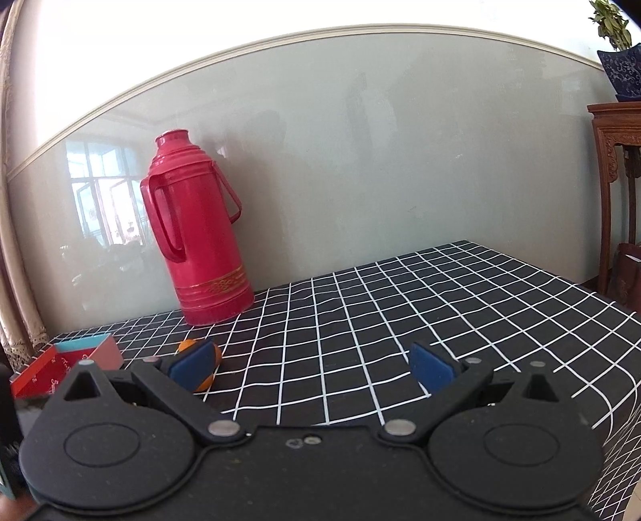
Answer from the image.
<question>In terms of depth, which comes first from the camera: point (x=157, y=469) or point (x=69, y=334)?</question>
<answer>point (x=157, y=469)</answer>
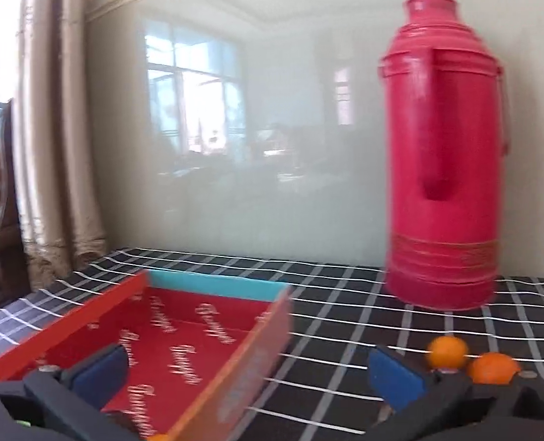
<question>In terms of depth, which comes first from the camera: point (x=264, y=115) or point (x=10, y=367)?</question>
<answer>point (x=10, y=367)</answer>
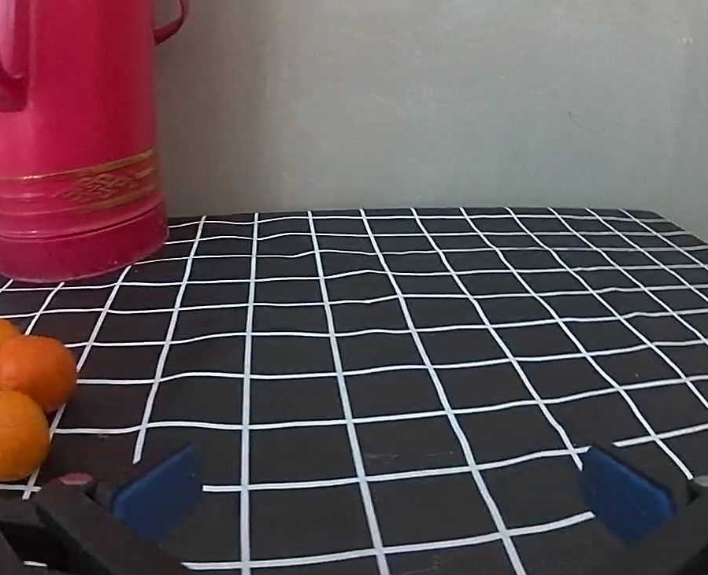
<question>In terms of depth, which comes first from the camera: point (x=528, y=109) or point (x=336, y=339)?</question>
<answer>point (x=336, y=339)</answer>
